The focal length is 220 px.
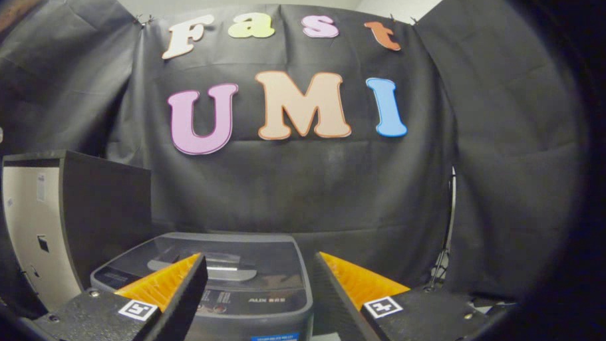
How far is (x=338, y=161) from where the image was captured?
2.475 feet

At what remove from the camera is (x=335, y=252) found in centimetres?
71.6

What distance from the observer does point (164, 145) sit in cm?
69.0

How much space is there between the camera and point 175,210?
2.224 ft

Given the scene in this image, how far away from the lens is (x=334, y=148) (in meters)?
0.756

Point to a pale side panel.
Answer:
(54, 219)

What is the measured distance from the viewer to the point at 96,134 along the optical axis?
56.1 cm

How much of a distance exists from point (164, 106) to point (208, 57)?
303mm

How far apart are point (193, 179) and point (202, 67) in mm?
529

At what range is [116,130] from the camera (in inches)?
25.65

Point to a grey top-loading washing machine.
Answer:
(233, 299)

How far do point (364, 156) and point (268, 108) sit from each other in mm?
396

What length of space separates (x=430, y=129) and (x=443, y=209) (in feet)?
1.247

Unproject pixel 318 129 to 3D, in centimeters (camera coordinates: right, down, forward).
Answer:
(5.9, -16.4, 75.1)

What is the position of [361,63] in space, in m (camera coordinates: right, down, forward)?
(0.271, -0.517, 0.809)

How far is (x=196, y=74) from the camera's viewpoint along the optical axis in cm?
72.7
